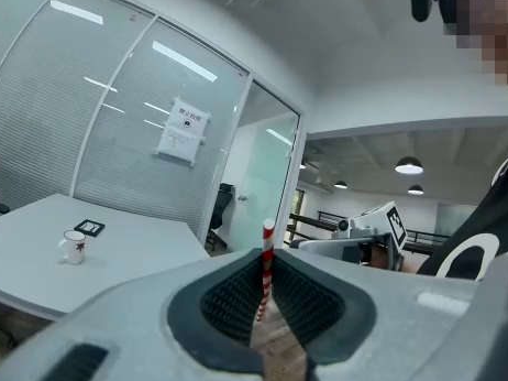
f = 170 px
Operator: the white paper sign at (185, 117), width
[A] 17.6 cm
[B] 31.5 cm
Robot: B
